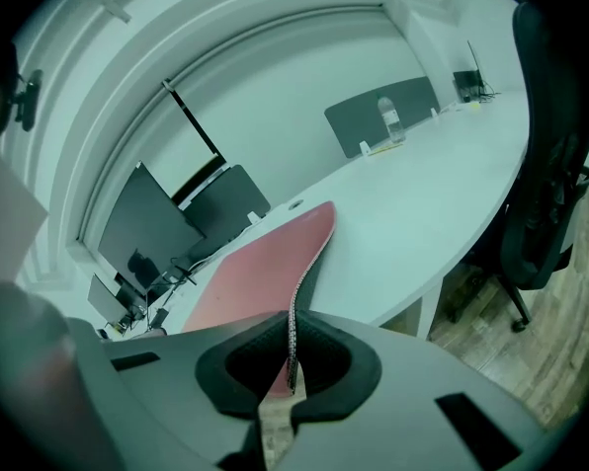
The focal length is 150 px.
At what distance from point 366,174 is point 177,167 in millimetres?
1024

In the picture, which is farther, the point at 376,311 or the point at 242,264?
the point at 242,264

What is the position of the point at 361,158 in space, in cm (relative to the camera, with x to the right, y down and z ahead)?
(29.6, -34.2, 58.8)

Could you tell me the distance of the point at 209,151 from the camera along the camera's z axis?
2.420 ft

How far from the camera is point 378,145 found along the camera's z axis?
58.4cm

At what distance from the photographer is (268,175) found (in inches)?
33.20

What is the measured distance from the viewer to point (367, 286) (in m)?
0.159

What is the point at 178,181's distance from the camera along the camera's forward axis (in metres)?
0.769

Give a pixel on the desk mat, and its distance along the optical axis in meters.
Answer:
(246,274), 0.344 meters

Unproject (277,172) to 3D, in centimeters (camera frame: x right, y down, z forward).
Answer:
(-10.2, -37.5, 84.3)

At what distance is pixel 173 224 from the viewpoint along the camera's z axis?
450 mm

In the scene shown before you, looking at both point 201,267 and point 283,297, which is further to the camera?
point 201,267

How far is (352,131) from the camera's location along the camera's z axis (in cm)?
55.2

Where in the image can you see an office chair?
(554, 183)

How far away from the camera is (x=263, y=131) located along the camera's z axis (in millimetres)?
739

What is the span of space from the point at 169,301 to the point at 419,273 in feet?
2.849

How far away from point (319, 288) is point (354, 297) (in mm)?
51

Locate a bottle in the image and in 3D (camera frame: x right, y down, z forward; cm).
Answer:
[387, 116], at (38.0, -48.6, 45.1)

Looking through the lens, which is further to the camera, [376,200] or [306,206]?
[306,206]

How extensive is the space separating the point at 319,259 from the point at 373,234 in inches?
3.70
